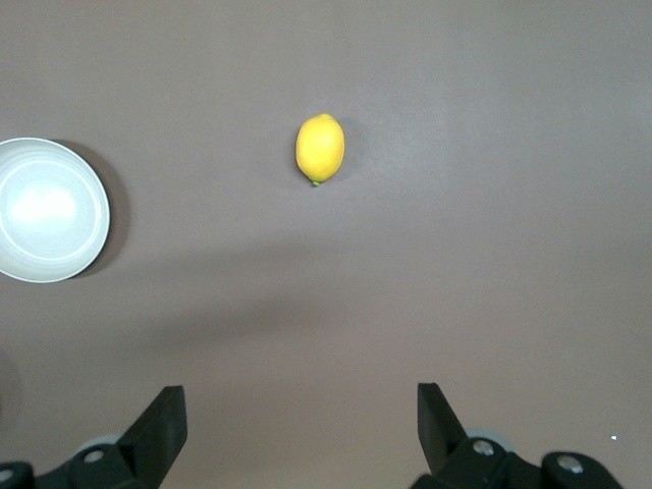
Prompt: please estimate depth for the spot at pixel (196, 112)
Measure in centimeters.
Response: 54.7

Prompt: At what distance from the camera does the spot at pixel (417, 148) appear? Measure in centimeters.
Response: 56.0

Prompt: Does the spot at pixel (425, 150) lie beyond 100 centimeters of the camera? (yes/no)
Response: no

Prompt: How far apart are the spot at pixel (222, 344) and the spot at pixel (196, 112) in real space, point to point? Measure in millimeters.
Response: 337

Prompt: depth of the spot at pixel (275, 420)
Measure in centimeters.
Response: 60.4

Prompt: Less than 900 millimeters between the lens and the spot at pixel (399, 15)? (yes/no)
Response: yes

